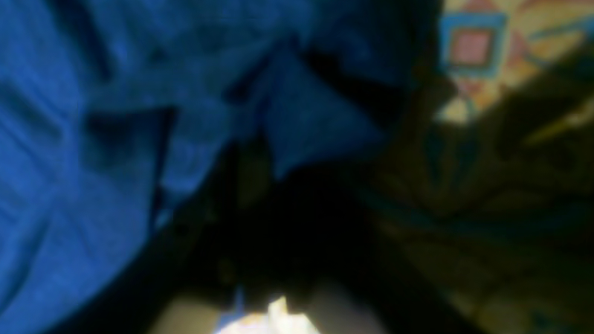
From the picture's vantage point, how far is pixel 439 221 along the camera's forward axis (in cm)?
10.6

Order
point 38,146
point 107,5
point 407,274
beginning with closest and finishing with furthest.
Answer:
1. point 407,274
2. point 107,5
3. point 38,146

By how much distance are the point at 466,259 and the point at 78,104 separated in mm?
128

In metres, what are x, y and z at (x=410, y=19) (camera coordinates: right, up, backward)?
(0.024, 0.032, -0.093)

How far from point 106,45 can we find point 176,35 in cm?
2.7

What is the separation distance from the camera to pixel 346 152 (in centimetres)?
10.1

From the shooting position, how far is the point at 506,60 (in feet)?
0.306

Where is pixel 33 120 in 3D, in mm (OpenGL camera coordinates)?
(-98, 17, -146)

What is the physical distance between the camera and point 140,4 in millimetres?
118

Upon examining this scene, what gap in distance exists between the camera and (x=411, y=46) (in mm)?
94

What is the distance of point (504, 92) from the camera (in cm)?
9.5

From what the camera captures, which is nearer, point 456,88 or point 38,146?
point 456,88

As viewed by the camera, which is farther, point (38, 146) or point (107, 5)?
point (38, 146)

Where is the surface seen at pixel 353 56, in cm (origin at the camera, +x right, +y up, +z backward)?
(1.3, 2.5, -9.7)

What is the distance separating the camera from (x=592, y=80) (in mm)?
88

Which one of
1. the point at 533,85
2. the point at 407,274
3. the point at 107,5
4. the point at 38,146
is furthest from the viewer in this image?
the point at 38,146

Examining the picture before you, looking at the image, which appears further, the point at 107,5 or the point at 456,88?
the point at 107,5

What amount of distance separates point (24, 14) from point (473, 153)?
14.7cm

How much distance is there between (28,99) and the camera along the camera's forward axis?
0.475 ft

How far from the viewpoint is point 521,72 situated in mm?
93

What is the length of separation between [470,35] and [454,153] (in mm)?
27

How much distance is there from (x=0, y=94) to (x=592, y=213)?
0.626ft

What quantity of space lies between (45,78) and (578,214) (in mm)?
162
